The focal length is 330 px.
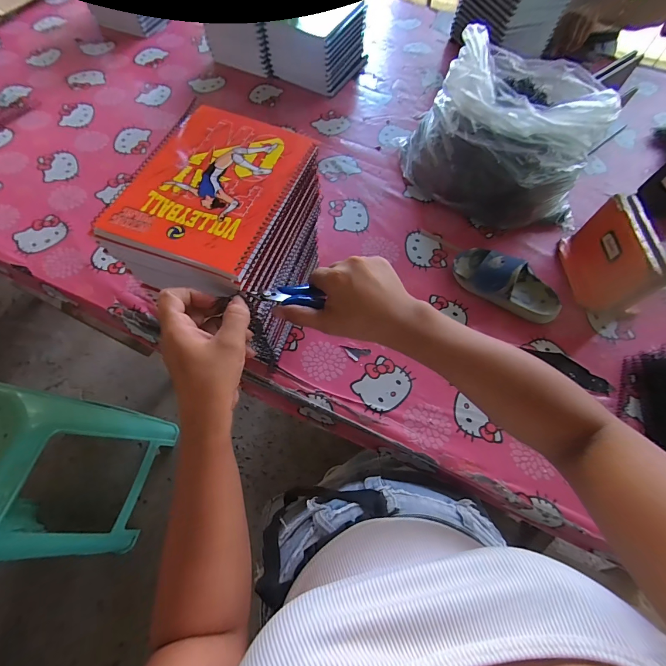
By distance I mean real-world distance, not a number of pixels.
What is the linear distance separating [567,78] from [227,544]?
90.0 cm

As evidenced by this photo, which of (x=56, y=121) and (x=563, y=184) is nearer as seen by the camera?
(x=563, y=184)

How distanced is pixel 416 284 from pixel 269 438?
36.93 inches

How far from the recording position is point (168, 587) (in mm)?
256

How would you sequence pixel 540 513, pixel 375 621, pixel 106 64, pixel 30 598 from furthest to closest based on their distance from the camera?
pixel 30 598 → pixel 106 64 → pixel 540 513 → pixel 375 621

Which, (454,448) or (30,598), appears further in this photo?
(30,598)

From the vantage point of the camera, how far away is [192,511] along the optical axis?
0.857 ft

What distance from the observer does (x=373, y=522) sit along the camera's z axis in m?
0.322

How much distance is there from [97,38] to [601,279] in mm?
1276

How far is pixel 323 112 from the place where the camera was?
2.495 feet

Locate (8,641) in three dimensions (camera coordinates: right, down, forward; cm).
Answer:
(-103.4, 98.4, 106.0)

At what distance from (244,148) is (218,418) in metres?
0.284

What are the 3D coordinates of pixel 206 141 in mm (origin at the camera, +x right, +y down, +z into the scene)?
(-138, -207, 361)

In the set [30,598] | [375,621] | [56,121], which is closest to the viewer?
[375,621]

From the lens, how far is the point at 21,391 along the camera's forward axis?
76.4 centimetres

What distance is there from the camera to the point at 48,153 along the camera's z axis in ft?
2.183

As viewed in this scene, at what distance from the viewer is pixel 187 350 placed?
25.5 centimetres

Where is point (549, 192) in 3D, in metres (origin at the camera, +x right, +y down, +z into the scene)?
(0.372, -0.243, 0.574)

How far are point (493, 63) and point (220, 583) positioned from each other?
0.882 meters

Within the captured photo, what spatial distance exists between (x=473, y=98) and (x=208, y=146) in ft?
1.290

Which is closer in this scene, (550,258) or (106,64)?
(550,258)

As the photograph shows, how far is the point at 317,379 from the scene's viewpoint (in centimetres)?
49.1

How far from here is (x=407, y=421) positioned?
0.466 m
